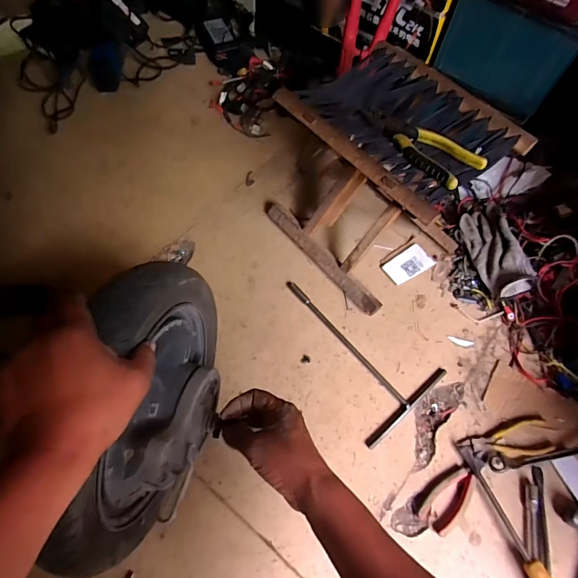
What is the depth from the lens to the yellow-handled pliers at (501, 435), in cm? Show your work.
Edges: (456, 446), (546, 421)
Real size across the line of sight: about 15.6 cm
Size in the image = sqrt((546 - 456)^2 + (446 - 421)^2) = 93 px
Focal length: about 400 px
Depth = focal length * real size / size in the image = 400 * 15.6 / 93 = 67.1 cm
